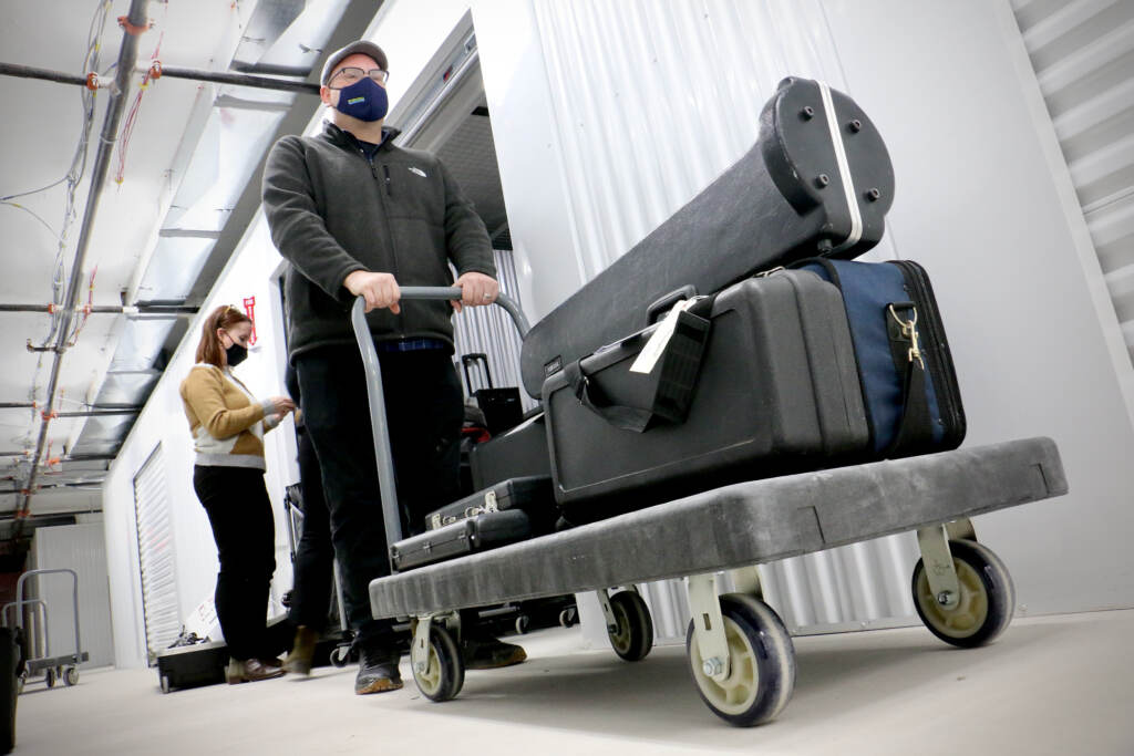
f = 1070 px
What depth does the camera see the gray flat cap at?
2.96 m
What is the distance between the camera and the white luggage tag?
1.61 m
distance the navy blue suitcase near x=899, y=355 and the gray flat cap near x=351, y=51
1.91 m
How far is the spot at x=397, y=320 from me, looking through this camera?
2.77 m
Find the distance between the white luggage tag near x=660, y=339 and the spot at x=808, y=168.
0.36 m
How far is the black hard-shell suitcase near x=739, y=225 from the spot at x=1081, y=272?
0.61 m
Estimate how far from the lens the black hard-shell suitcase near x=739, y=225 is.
1.80 m
